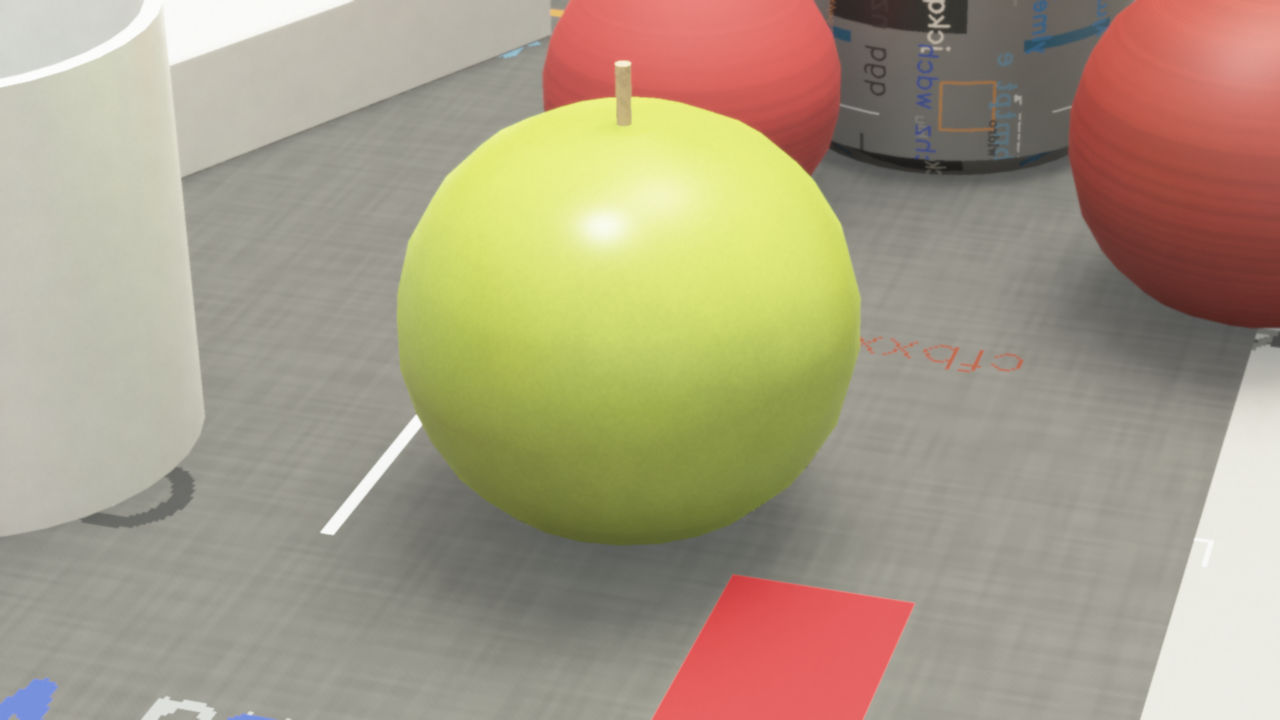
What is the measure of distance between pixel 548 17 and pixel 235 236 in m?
0.12

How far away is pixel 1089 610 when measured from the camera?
18.01 inches

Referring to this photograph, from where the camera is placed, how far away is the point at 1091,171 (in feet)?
1.73

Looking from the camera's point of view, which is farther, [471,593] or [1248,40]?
[1248,40]

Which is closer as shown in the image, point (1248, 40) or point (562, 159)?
point (562, 159)

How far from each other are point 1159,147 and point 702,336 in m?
0.12

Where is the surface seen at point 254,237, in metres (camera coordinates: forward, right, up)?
(0.587, -0.079, 0.025)

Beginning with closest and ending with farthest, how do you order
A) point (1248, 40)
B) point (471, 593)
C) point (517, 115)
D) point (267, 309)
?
1. point (471, 593)
2. point (1248, 40)
3. point (267, 309)
4. point (517, 115)

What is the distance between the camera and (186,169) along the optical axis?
61.2cm

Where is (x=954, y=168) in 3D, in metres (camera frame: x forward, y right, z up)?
(0.604, 0.066, 0.040)

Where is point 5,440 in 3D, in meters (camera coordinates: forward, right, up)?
(0.476, -0.105, -0.013)

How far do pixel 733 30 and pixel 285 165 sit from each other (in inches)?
4.60

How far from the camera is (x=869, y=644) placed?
0.45 meters

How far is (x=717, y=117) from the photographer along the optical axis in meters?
0.47

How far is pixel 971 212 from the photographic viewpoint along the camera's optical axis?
1.940ft

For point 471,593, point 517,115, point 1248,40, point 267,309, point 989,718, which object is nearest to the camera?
point 989,718

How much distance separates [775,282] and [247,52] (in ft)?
0.68

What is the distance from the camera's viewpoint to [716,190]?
0.45 metres

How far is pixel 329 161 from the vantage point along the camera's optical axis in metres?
0.62

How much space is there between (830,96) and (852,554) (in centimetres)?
12.7

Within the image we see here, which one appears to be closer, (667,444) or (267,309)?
(667,444)

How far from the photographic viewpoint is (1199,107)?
50.6 centimetres

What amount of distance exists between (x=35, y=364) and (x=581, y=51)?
0.14m
